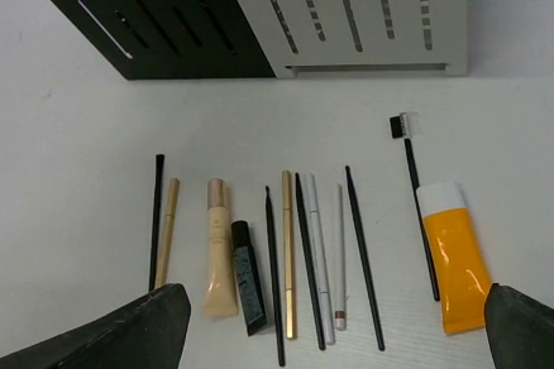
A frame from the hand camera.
- Which direction should a lid resting on the orange tube at [454, 255] be shifted in the image to cover the small black tube at [246, 278] instead, right or left?
A. left
B. right
- A
- If the orange tube at [454, 255] is going to bump into the cream tube at [215, 260] by moving sideways, it has to move which way in the picture, left or right?
A. left
B. right
- A
